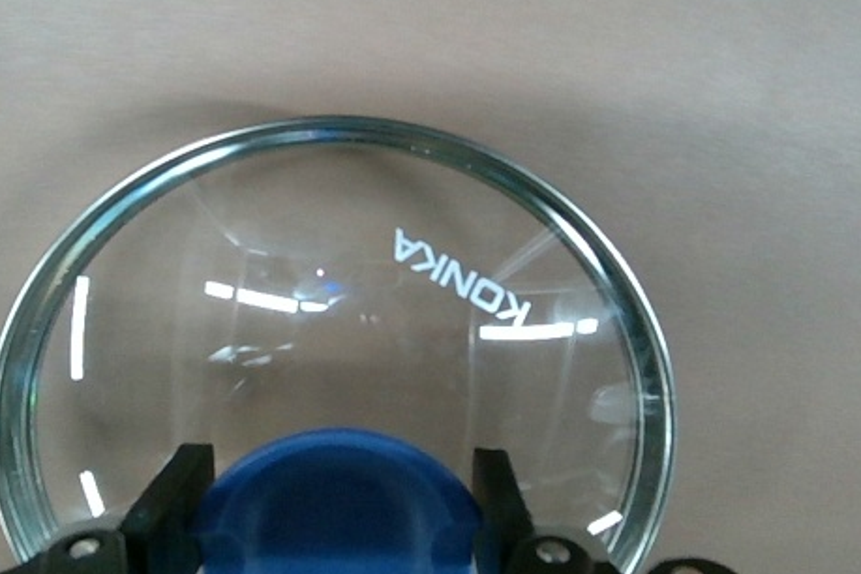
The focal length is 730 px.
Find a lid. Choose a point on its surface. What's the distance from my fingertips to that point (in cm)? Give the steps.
Where the fingertips would meet: pixel (341, 509), depth ≈ 16.4 cm
Lid: pixel (291, 278), depth ≈ 21.2 cm
Ahead = object depth - fingertip depth = 21.2 - 16.4 = 4.8 cm
Right of the fingertips ≈ -1.7 cm
Down from the fingertips ≈ -5.0 cm
Total distance = sqrt(ahead^2 + right^2 + down^2) = sqrt(4.8^2 + (-1.7)^2 + (-5.0)^2) = 7.1 cm
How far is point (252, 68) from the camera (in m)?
0.200
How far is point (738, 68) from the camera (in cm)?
21.8
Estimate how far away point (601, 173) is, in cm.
21.9
